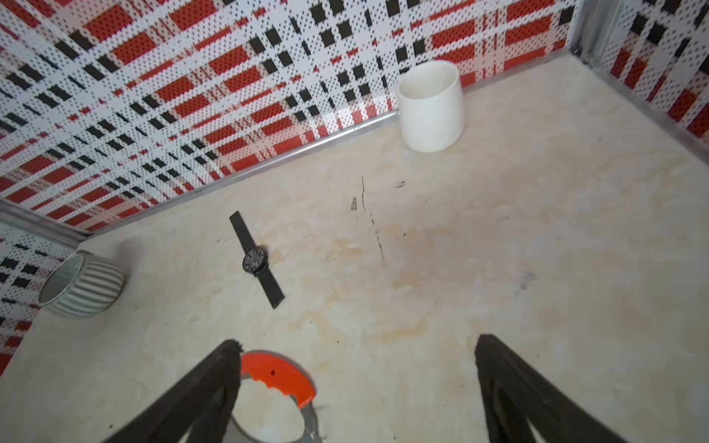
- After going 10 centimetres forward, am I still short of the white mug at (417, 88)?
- yes
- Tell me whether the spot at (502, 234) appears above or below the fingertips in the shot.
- above
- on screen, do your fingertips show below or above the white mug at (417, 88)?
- below
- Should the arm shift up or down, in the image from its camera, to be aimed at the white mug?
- up
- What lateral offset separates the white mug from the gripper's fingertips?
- right 8.6 centimetres
